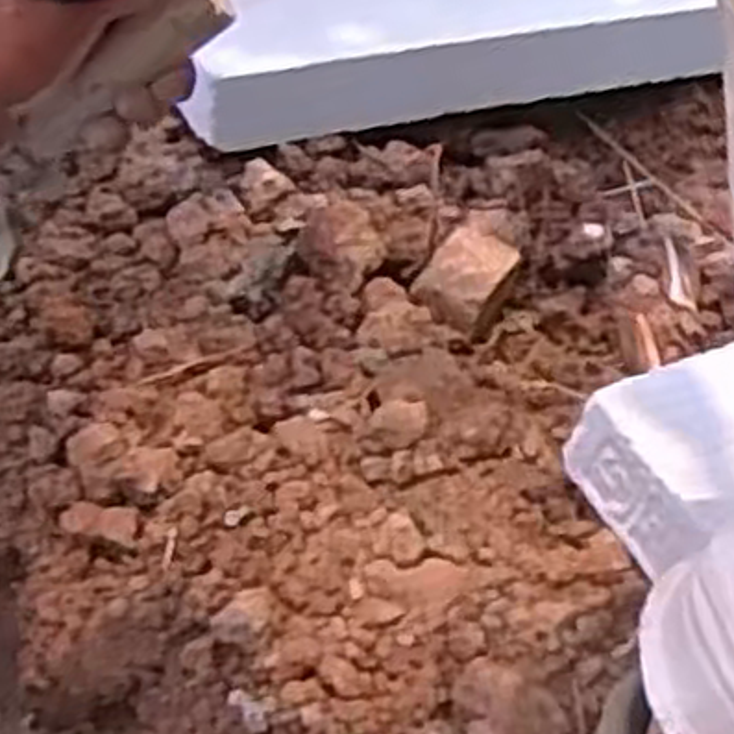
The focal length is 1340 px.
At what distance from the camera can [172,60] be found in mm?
573

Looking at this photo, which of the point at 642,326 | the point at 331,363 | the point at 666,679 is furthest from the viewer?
the point at 642,326

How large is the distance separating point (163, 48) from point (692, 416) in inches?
18.63

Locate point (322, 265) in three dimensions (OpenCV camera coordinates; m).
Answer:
(-0.035, -0.081, 1.059)

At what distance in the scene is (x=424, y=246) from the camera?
1.09 m

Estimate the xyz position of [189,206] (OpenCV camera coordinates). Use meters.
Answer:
(-0.150, -0.136, 1.123)

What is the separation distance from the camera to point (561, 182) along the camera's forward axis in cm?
122.5

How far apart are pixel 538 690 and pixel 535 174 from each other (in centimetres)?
52.5

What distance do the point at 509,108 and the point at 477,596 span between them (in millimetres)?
554

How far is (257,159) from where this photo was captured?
1.16 metres

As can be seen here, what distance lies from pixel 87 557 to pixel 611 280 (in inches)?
21.38

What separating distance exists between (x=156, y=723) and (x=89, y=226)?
42.8 centimetres

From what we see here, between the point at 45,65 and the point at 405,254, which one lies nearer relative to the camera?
the point at 45,65

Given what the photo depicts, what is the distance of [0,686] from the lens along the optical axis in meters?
0.95

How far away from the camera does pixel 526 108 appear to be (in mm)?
1271

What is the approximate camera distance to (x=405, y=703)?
817 mm

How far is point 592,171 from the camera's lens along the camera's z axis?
130.9 cm

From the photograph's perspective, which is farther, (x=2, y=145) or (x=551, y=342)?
(x=551, y=342)

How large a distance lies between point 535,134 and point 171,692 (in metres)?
0.66

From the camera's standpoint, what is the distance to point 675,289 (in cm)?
120.9

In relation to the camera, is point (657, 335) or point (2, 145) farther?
point (657, 335)

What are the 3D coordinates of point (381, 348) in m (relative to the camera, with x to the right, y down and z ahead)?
(0.011, -0.014, 1.005)

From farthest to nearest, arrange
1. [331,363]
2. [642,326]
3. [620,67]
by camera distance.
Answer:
[620,67]
[642,326]
[331,363]
